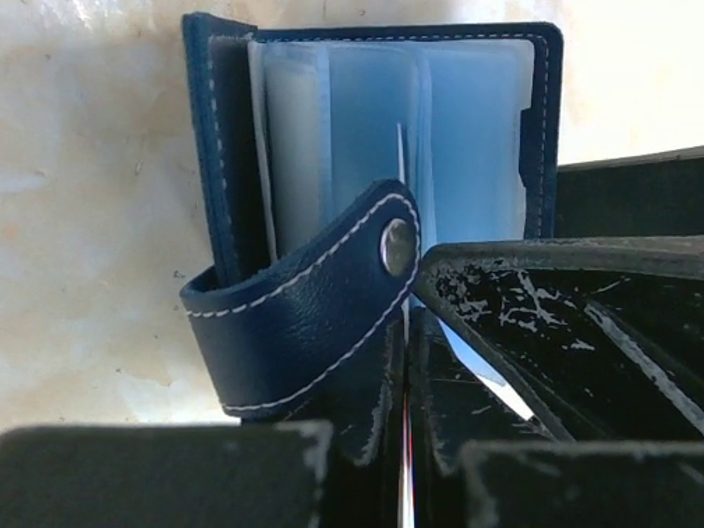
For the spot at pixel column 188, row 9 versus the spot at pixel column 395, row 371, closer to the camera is the spot at pixel column 395, row 371.
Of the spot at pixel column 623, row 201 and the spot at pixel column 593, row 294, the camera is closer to the spot at pixel column 593, row 294.
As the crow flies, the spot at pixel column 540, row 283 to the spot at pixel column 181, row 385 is 10.5cm.
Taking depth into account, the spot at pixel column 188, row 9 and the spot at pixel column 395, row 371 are 10.1cm apart.
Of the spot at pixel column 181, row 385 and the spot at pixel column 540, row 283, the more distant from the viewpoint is the spot at pixel column 181, row 385.
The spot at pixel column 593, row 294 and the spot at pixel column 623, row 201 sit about 6.2cm from each other.
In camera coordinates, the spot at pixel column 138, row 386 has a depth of 16.2cm.
